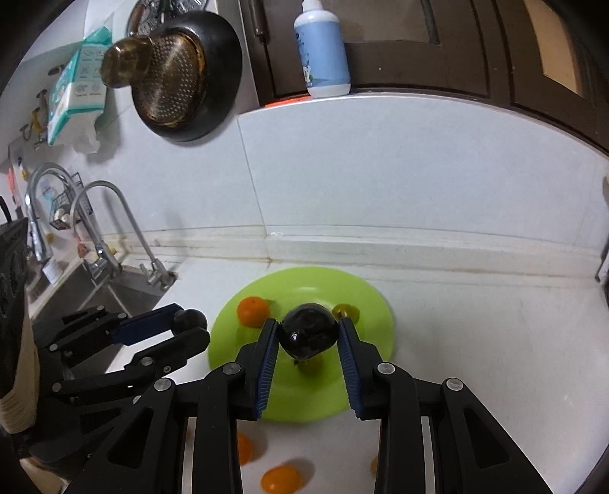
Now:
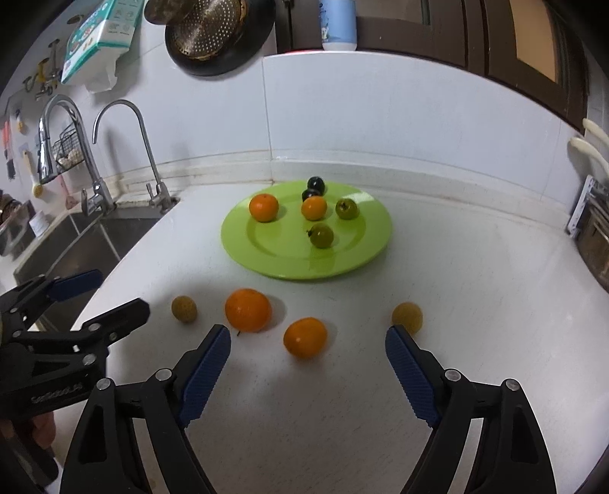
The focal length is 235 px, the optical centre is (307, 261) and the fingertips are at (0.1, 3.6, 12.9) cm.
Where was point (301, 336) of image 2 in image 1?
[276, 484]
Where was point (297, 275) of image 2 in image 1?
[282, 415]
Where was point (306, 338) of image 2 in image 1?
[279, 486]
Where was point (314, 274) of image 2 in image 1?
[299, 417]
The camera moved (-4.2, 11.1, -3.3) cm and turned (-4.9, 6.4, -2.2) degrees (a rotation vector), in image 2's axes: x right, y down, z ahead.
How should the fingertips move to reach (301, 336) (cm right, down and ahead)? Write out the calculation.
Same point in image 1: (276, 484)
Lens distortion: too large to triangulate
Depth ≈ 16.4 cm
Right of the camera ≈ -0.4 cm
Down from the camera ≈ 5.5 cm
Offset = (right, down, depth) − fingertips = (-0.4, 5.5, 16.4) − (0.1, 3.6, 12.9) = (-0.5, 1.9, 3.5) cm
Between the fingers? no
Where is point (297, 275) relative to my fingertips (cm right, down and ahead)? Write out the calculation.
Same point in image 1: (282, 415)
Lens distortion: too large to triangulate
Depth ≈ 22.0 cm
Right of the camera = (x − centre x) × depth ÷ focal length = (297 − 307) × 22.0 ÷ 235 = -0.9 cm
Down from the camera = (y − centre y) × depth ÷ focal length = (275 − 261) × 22.0 ÷ 235 = 1.3 cm
Offset = (right, down, depth) − fingertips = (-0.9, 1.3, 22.0) − (0.1, 3.6, 12.9) = (-1.0, -2.3, 9.1) cm
Between the fingers? no
